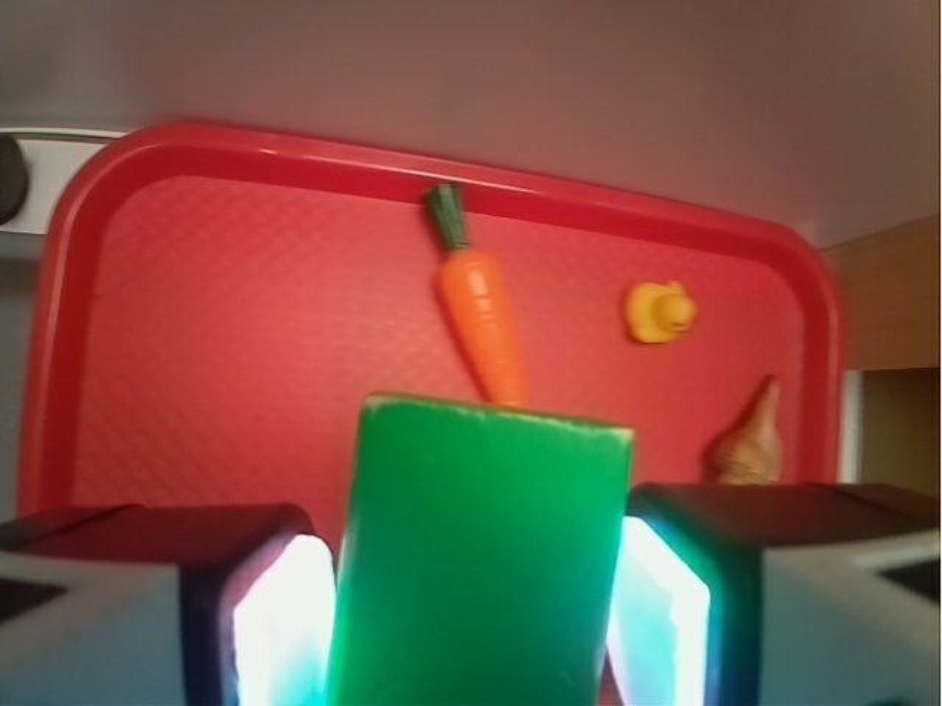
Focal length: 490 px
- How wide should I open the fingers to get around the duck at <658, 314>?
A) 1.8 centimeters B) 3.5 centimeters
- B
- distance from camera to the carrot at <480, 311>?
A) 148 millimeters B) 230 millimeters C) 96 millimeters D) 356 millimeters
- B
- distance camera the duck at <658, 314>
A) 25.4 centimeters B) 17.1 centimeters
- A
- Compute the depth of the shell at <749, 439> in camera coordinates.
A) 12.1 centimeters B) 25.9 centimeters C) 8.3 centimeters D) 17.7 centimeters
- B
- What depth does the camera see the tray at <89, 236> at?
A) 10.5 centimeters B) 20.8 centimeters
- B
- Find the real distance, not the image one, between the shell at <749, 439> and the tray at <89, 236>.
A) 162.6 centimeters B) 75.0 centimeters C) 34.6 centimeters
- C
